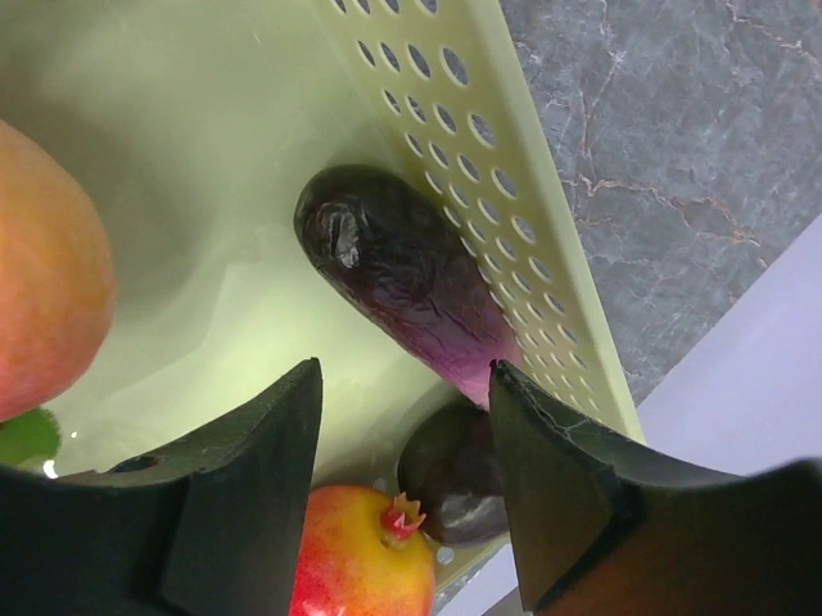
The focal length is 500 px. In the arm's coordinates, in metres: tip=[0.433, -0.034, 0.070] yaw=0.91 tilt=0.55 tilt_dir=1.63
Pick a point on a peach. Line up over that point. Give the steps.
Peach: at (46, 308)
Going straight down, the gripper lands at: (374, 326)
Error right in the picture ~ -0.079 m
Error up in the picture ~ 0.040 m
Picture right, in the arm's axes = (cos(yaw), sin(yaw)) = (cos(0.91), sin(0.91)) = (0.614, 0.790)
Picture up, in the arm's axes = (-sin(yaw), cos(yaw)) = (-0.790, 0.614)
Move = error right * picture right + error up * picture up = -0.079 * (0.614, 0.790) + 0.040 * (-0.790, 0.614) = (-0.080, -0.038) m
Goal = tip + move = (0.433, -0.034) + (-0.080, -0.038) = (0.353, -0.072) m
Distance to move = sqrt((-0.080)**2 + (-0.038)**2) = 0.089 m
Lined up before moving (within 0.02 m)? 0.089 >= 0.02, so no
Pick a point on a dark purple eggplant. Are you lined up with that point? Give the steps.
Dark purple eggplant: at (398, 277)
Going straight down, the gripper lands at: (374, 326)
Error right in the picture ~ 0.006 m
Error up in the picture ~ 0.020 m
Picture right, in the arm's axes = (cos(yaw), sin(yaw)) = (cos(0.91), sin(0.91)) = (0.614, 0.790)
Picture up, in the arm's axes = (-sin(yaw), cos(yaw)) = (-0.790, 0.614)
Move = error right * picture right + error up * picture up = 0.006 * (0.614, 0.790) + 0.020 * (-0.790, 0.614) = (-0.012, 0.017) m
Goal = tip + move = (0.433, -0.034) + (-0.012, 0.017) = (0.421, -0.017) m
Distance to move = sqrt((-0.012)**2 + 0.017**2) = 0.021 m
Lined up (within 0.02 m)? 0.021 >= 0.02, so no
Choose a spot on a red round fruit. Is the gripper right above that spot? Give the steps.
Red round fruit: at (366, 551)
Going straight down, the gripper lands at: (374, 326)
Error right in the picture ~ -0.013 m
Error up in the picture ~ -0.095 m
Picture right, in the arm's axes = (cos(yaw), sin(yaw)) = (cos(0.91), sin(0.91)) = (0.614, 0.790)
Picture up, in the arm's axes = (-sin(yaw), cos(yaw)) = (-0.790, 0.614)
Move = error right * picture right + error up * picture up = -0.013 * (0.614, 0.790) + (-0.095) * (-0.790, 0.614) = (0.067, -0.069) m
Goal = tip + move = (0.433, -0.034) + (0.067, -0.069) = (0.500, -0.103) m
Distance to move = sqrt(0.067**2 + (-0.069)**2) = 0.096 m
Lined up (within 0.02 m)? 0.096 >= 0.02, so no
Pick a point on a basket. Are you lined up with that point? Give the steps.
Basket: at (495, 175)
Going straight down, the gripper lands at: (374, 326)
Error right in the picture ~ 0.023 m
Error up in the picture ~ 0.056 m
Picture right, in the arm's axes = (cos(yaw), sin(yaw)) = (cos(0.91), sin(0.91)) = (0.614, 0.790)
Picture up, in the arm's axes = (-sin(yaw), cos(yaw)) = (-0.790, 0.614)
Move = error right * picture right + error up * picture up = 0.023 * (0.614, 0.790) + 0.056 * (-0.790, 0.614) = (-0.030, 0.053) m
Goal = tip + move = (0.433, -0.034) + (-0.030, 0.053) = (0.403, 0.019) m
Distance to move = sqrt((-0.030)**2 + 0.053**2) = 0.061 m
Lined up (within 0.02 m)? 0.061 >= 0.02, so no
